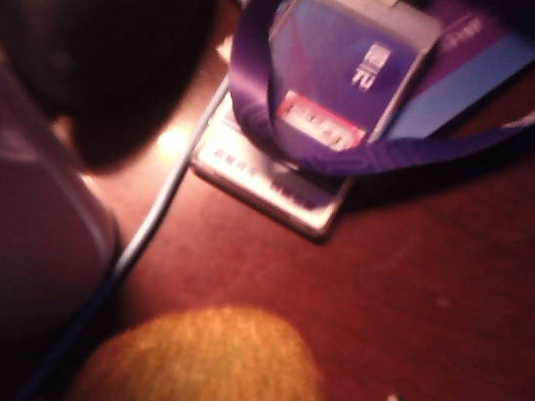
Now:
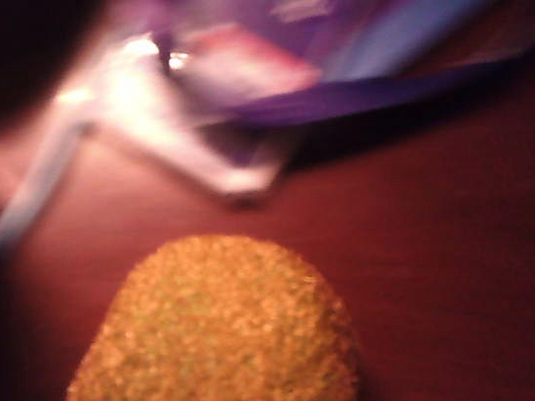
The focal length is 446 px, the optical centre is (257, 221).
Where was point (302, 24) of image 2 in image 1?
[358, 95]
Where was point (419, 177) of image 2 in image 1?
[453, 220]
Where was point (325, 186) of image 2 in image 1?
[375, 226]
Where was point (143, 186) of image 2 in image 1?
[230, 223]
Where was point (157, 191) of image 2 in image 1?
[241, 227]
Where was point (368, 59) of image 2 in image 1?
[412, 124]
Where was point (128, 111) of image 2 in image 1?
[220, 164]
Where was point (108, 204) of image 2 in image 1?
[203, 236]
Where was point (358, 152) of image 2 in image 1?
[402, 198]
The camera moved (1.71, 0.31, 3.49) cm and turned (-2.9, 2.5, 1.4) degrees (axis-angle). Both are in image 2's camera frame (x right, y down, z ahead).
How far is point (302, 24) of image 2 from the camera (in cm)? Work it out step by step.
In image 1: (358, 95)
Lens distortion: small
Without the rotation = (358, 95) rotated by (2.9, -2.5, -1.4) degrees = (336, 69)
Shift in y = 69 − 24 = 45 px
Pixels from centre = 69 − 221 = -152 px
Depth = (focal length × move down − pixels from centre × move ahead) ÷ shift = (446 × 0.31 − (-152) × 3.49) ÷ 45 = (138.26 − (-530.48)) ÷ 45 = 668.74 ÷ 45 = 14.9 cm
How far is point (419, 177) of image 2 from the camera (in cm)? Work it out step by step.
In image 1: (453, 220)
Lens distortion: small
Without the rotation = (453, 220) rotated by (2.9, -2.5, -1.4) degrees = (430, 193)
Shift in y = 193 − 177 = 16 px
Pixels from centre = 193 − 221 = -28 px
Depth = (focal length × move down − pixels from centre × move ahead) ÷ shift = (446 × 0.31 − (-28) × 3.49) ÷ 16 = (138.26 − (-97.72)) ÷ 16 = 235.98 ÷ 16 = 14.7 cm
